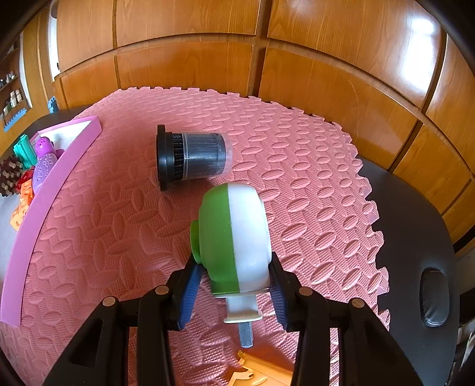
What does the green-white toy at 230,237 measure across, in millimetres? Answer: 32mm
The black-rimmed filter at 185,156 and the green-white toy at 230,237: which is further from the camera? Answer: the black-rimmed filter
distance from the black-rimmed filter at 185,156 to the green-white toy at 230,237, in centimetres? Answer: 8cm
